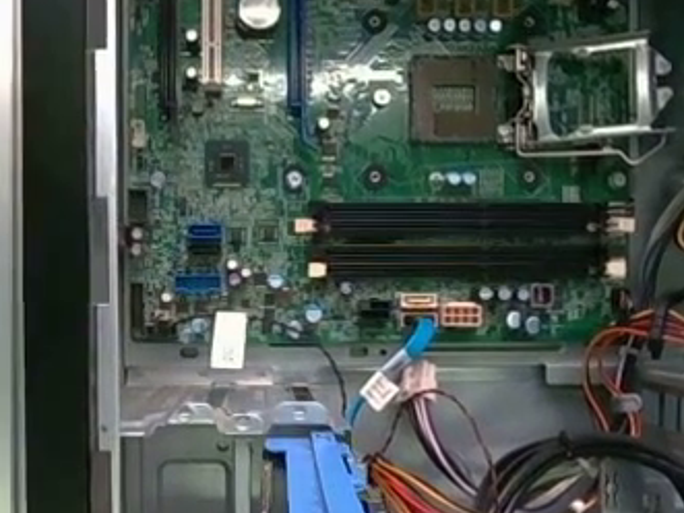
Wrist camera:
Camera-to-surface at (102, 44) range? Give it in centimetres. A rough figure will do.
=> 24 centimetres
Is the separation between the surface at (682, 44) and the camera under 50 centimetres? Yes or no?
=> yes
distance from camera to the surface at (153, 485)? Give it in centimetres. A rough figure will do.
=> 40 centimetres
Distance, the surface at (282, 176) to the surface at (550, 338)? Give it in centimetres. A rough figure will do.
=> 15 centimetres
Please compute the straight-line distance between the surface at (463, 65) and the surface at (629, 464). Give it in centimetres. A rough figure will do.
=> 20 centimetres
